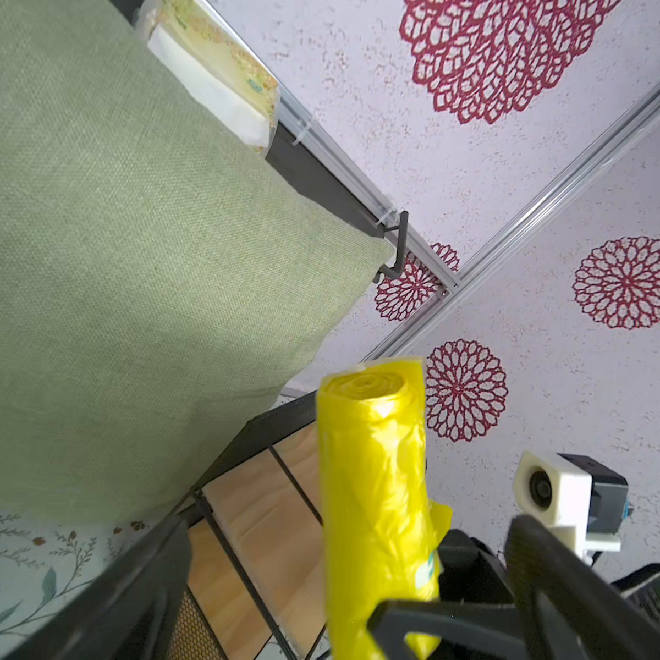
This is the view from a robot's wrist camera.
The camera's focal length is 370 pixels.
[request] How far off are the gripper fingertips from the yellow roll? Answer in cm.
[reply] roughly 5 centimeters
